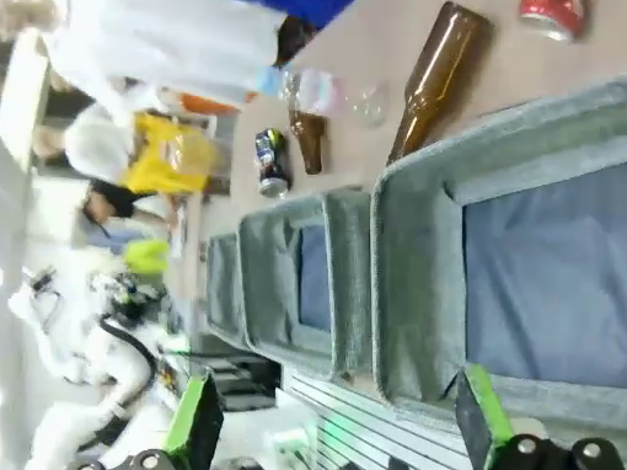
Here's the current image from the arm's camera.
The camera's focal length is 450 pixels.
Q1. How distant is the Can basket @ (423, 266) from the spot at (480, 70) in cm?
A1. 21.2 centimetres

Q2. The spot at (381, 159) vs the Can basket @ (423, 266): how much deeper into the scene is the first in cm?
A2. 13.0 centimetres

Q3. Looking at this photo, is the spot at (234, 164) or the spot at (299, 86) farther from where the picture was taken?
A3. the spot at (234, 164)

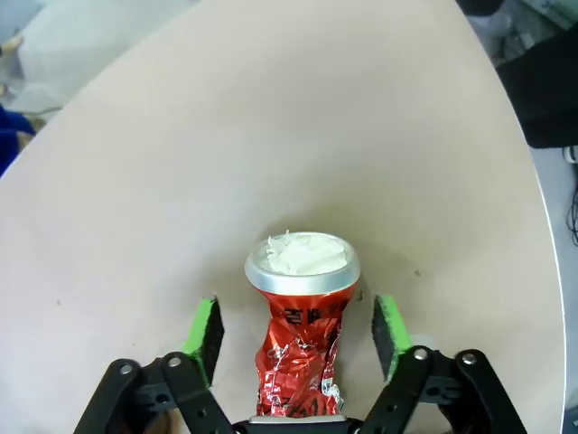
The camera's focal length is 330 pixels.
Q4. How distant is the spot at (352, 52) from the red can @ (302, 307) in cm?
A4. 12.4 centimetres

